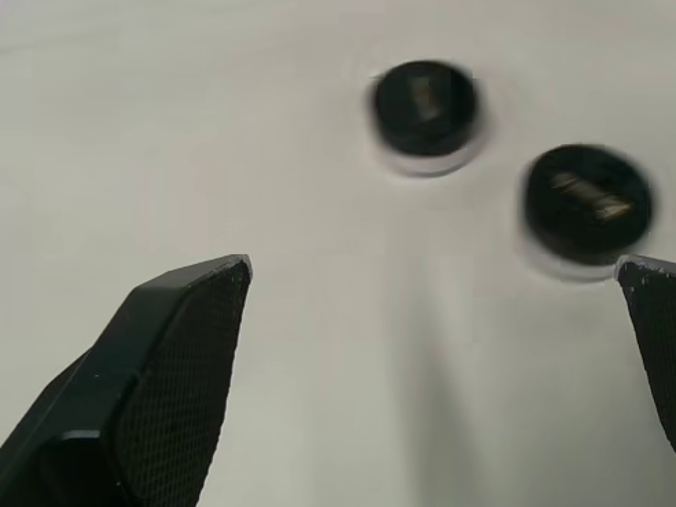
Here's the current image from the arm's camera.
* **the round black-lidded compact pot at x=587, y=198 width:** 4.8 cm
